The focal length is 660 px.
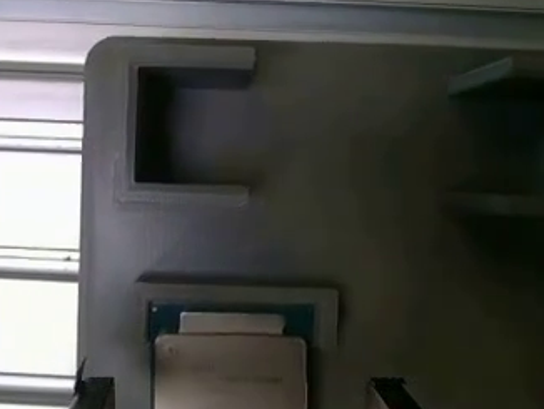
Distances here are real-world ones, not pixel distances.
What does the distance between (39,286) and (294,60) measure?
10.3 cm

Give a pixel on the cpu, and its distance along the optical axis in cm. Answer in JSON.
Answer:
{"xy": [231, 398], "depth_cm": 18.4}

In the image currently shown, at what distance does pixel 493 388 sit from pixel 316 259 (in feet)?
0.218

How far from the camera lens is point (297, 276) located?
0.199m

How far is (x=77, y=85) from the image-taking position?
0.642 feet

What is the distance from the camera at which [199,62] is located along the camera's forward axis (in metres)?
0.160

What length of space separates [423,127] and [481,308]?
0.057 metres

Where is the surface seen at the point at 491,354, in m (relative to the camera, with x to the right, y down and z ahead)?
(0.065, 0.045, 0.207)

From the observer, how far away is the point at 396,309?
0.203 metres

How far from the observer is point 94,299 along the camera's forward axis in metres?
0.192

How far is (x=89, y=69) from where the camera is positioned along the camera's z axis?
7.52 inches

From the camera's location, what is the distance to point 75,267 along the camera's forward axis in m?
0.199

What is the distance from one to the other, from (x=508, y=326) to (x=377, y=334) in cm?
3.9

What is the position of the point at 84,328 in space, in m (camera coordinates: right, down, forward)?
(-0.056, 0.037, 0.192)

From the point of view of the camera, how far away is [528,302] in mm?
207
